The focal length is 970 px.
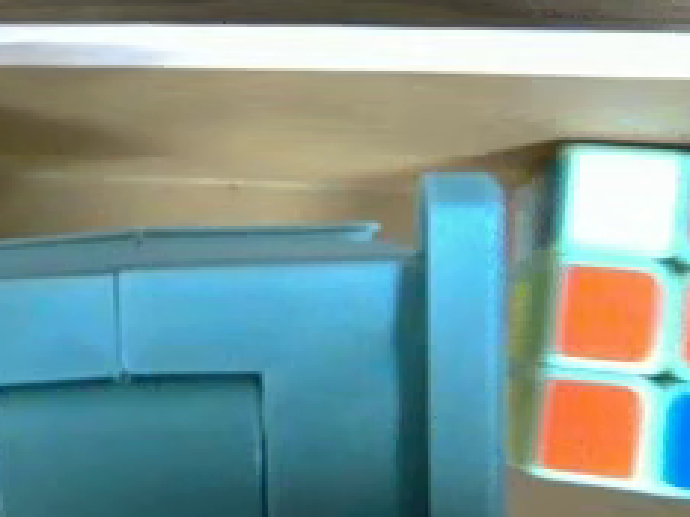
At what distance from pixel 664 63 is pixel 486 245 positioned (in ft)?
0.259

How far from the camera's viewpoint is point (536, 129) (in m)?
0.167

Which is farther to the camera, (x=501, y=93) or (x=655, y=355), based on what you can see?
(x=655, y=355)

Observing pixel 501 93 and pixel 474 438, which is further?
pixel 501 93

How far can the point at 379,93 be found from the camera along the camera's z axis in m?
0.148

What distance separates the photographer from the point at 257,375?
67 millimetres

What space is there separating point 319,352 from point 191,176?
0.161 meters

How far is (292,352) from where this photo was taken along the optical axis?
0.066 m

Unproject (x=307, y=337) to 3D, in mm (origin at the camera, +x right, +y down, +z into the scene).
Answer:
(-3, 5, 66)

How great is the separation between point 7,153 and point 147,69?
8.2 centimetres

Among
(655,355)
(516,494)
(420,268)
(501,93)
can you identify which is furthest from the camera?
(516,494)

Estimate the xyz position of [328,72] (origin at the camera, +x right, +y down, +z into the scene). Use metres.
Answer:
(-0.003, -0.026, 0.137)

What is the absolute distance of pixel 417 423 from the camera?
0.224ft

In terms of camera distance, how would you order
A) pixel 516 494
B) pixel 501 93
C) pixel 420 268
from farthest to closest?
pixel 516 494 > pixel 501 93 > pixel 420 268

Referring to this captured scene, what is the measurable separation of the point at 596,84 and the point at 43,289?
0.097 metres

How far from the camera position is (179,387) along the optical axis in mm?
66

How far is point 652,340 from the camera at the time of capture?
17.0 centimetres

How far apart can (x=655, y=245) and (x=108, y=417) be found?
126 mm

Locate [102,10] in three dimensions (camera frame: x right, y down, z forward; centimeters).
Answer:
(-6.0, -6.1, 23.3)

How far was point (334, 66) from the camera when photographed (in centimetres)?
13.5

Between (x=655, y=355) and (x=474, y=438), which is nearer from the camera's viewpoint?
(x=474, y=438)

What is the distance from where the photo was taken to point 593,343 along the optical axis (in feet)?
0.557
